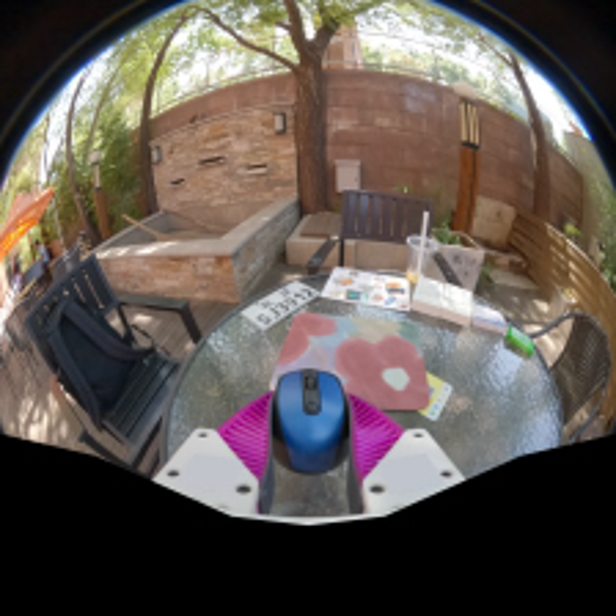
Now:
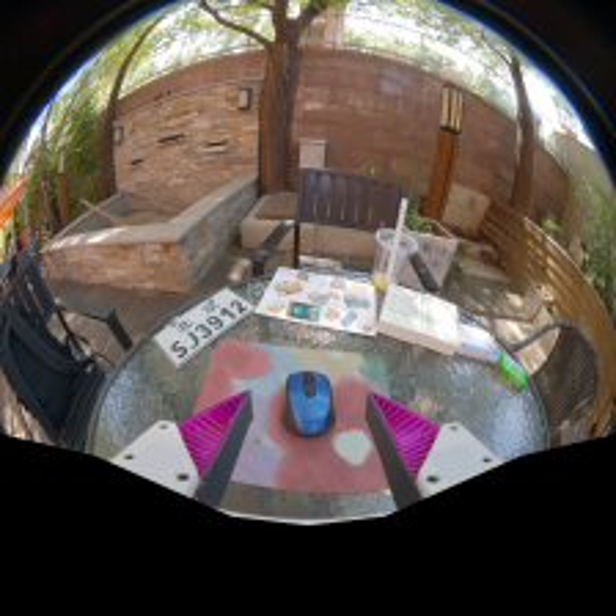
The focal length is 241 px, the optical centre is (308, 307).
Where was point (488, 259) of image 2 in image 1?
[516, 269]
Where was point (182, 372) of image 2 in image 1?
[268, 334]
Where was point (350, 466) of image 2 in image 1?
[395, 391]
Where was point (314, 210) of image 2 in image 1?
[356, 227]
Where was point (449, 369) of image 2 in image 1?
[468, 339]
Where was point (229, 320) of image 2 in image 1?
[301, 301]
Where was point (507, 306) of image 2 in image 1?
[534, 312]
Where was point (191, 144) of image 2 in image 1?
[231, 166]
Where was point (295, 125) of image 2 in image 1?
[329, 147]
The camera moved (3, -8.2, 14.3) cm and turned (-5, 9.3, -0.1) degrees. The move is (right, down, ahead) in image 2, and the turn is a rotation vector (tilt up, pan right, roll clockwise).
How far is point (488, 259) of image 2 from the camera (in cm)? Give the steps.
In image 1: (516, 269)
Lens distortion: too large to triangulate
Depth by eye ≈ 245.6 cm
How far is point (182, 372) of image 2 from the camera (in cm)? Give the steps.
In image 1: (268, 334)
Lens distortion: too large to triangulate
Depth by eye ≈ 30.5 cm
